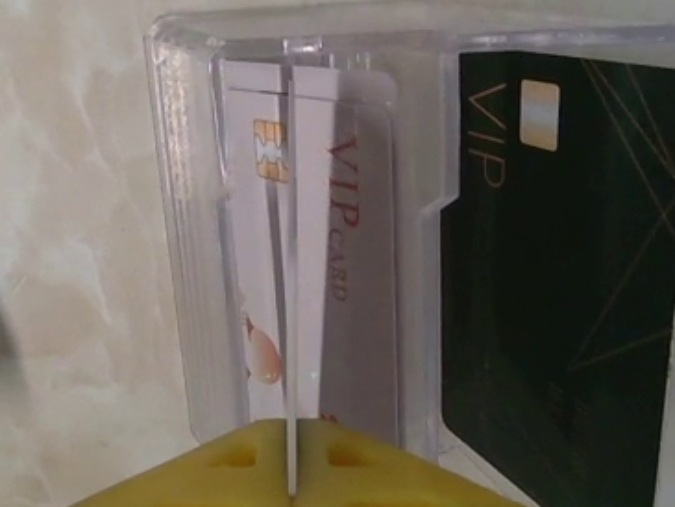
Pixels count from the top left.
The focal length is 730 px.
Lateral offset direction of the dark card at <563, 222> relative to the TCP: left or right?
right
